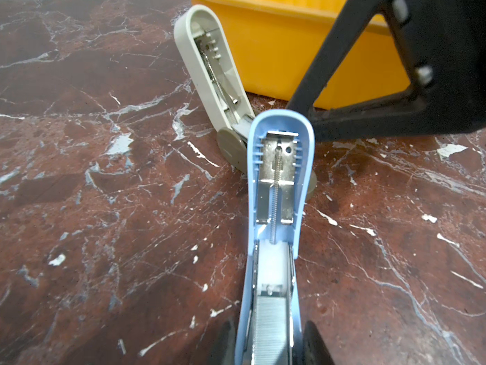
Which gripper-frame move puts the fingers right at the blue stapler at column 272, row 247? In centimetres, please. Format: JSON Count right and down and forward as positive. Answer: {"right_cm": 0.2, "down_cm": -2.3, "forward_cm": 2.4}
